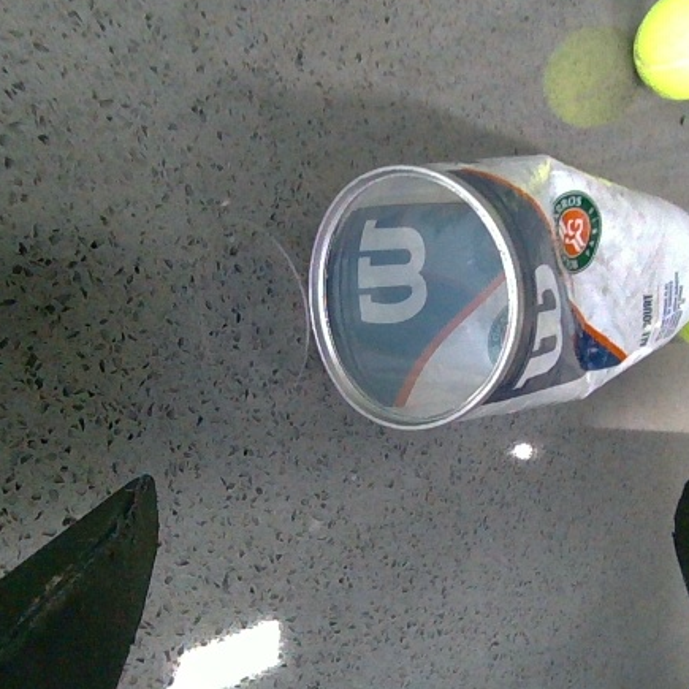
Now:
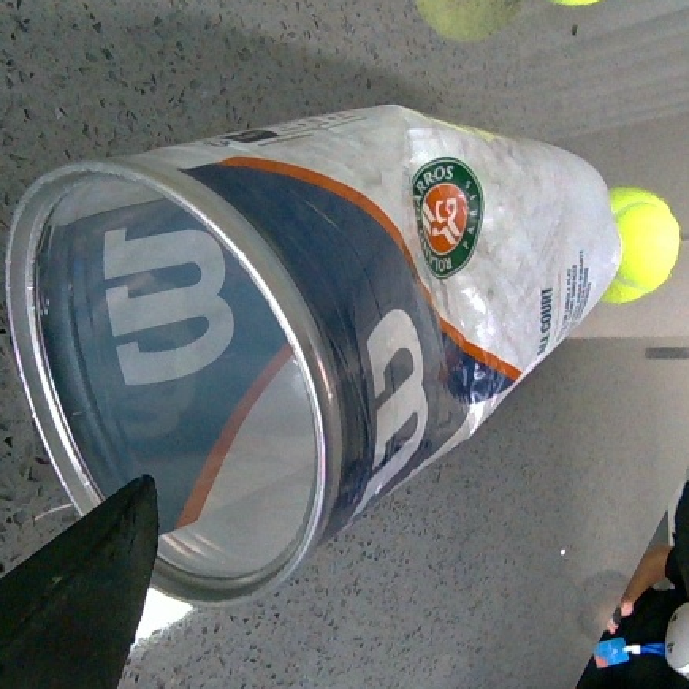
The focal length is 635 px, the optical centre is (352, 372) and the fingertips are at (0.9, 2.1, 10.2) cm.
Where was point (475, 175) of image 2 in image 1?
[597, 205]
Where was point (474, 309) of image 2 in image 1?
[592, 300]
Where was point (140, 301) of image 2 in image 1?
[376, 269]
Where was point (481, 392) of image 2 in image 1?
[595, 363]
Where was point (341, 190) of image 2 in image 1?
[522, 194]
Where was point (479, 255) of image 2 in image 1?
[597, 262]
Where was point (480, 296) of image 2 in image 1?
[597, 292]
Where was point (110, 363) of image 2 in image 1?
[354, 305]
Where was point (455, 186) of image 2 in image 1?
[582, 211]
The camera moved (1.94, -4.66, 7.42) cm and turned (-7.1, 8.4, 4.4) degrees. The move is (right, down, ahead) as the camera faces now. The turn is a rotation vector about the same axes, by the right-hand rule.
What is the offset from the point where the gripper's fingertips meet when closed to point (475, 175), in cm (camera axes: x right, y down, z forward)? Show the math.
In image 1: (597, 205)
Lens distortion: small
Without the rotation = (597, 205) rotated by (7.1, -8.4, -4.4) degrees = (487, 112)
Disparity in y = 112 − 175 = -63 px
Pixels from centre = 112 − 372 = -260 px
Depth = (focal length × move down − pixels from centre × move ahead) ÷ disparity = (635 × (-4.66) − (-260) × 7.42) ÷ (-63) = (-2959.1 − (-1929.2)) ÷ (-63) = -1029.9 ÷ (-63) = 16.3 cm
Right of the camera = (x − centre x) × depth ÷ focal length = (475 − 352) × 16.3 ÷ 635 = 3.2 cm
Down from the camera = (y − centre y) × depth ÷ focal length = (175 − 372) × 16.3 ÷ 635 = -5.1 cm
Offset = (right, down, depth) − fingertips = (3.2, -5.1, 16.3) − (0.9, 2.1, 10.2) = (2.3, -7.2, 6.1) cm
Would closing now pinch that exact spot? no
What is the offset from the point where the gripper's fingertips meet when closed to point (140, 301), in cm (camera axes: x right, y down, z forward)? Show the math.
In image 1: (376, 269)
Lens distortion: small
Without the rotation = (376, 269) rotated by (7.1, -8.4, -4.4) degrees = (271, 187)
Disparity in x = 271 − 140 = 131 px
Pixels from centre = 271 − 352 = -81 px
Depth = (focal length × move right − pixels from centre × move ahead) ÷ disparity = (635 × 1.94 − (-81) × 7.42) ÷ 131 = (1231.9 − (-601.02)) ÷ 131 = 1832.92 ÷ 131 = 14.0 cm
Right of the camera = (x − centre x) × depth ÷ focal length = (140 − 352) × 14.0 ÷ 635 = -4.7 cm
Down from the camera = (y − centre y) × depth ÷ focal length = (301 − 372) × 14.0 ÷ 635 = -1.6 cm
Offset = (right, down, depth) − fingertips = (-4.7, -1.6, 14.0) − (0.9, 2.1, 10.2) = (-5.6, -3.7, 3.8) cm
Would closing now pinch that exact spot? no
